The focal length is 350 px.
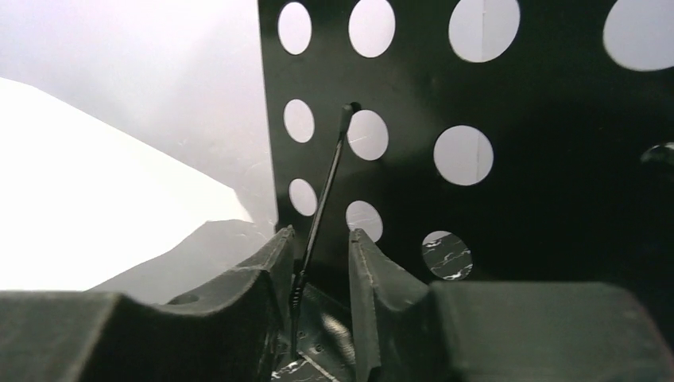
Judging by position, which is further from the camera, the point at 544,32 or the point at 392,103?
the point at 392,103

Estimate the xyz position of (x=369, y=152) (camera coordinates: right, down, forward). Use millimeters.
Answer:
(14, -18, 145)

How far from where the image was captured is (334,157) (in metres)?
0.16

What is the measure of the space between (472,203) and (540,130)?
0.03m

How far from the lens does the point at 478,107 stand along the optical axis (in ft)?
0.37

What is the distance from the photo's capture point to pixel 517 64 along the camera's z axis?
0.336 ft

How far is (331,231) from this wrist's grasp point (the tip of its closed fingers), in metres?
0.03

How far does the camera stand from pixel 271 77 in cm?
16.9

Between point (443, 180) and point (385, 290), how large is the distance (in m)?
0.06

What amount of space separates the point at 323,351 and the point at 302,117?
0.11 meters

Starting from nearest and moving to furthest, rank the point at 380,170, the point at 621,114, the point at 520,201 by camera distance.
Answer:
the point at 621,114 < the point at 520,201 < the point at 380,170

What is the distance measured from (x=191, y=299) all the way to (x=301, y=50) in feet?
0.38

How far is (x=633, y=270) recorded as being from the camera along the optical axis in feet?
0.32

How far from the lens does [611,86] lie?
0.292ft

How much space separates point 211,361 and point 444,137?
0.10m

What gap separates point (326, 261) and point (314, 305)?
2.5cm

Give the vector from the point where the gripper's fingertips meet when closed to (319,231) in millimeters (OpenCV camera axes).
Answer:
(-2, 2, 33)

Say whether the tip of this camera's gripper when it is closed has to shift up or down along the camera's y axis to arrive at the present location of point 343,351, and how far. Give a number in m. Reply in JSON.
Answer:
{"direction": "down", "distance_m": 0.057}

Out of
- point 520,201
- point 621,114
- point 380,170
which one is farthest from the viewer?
point 380,170

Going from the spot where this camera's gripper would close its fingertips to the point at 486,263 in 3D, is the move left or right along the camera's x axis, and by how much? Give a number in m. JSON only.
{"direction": "right", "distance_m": 0.062}

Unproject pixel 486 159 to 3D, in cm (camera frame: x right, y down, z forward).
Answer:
(5.0, -1.2, 11.5)

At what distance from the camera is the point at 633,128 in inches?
3.46

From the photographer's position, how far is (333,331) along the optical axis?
0.17m

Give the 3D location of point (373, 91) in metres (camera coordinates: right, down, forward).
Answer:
(0.014, -0.040, 0.135)

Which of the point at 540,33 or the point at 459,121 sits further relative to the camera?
the point at 459,121

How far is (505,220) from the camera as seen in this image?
0.384 feet

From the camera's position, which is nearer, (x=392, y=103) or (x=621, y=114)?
(x=621, y=114)
